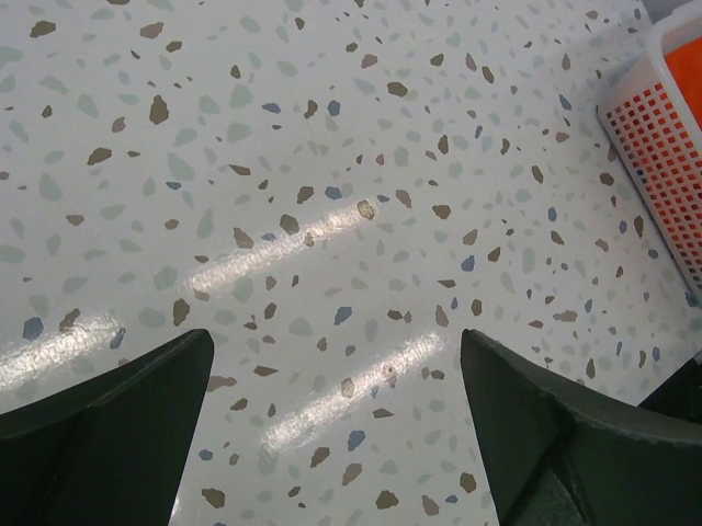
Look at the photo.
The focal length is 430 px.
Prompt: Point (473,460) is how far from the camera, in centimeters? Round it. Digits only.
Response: 38

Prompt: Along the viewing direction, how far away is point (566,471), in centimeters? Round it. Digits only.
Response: 7

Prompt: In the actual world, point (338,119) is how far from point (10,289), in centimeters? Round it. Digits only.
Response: 29

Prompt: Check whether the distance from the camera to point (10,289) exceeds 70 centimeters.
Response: no

